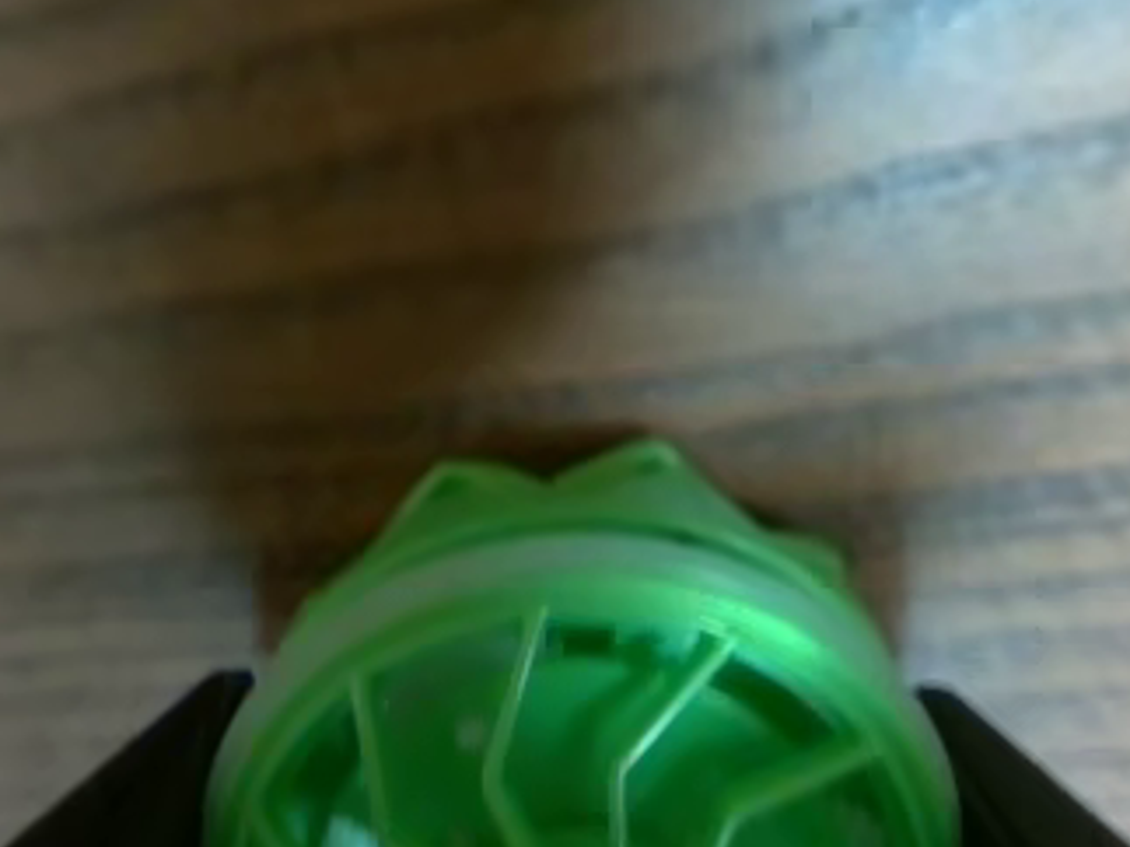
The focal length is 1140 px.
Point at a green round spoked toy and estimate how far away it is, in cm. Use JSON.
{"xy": [582, 743], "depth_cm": 7.3}
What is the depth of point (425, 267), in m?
0.09
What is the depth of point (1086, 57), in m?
0.09
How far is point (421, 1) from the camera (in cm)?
8.4
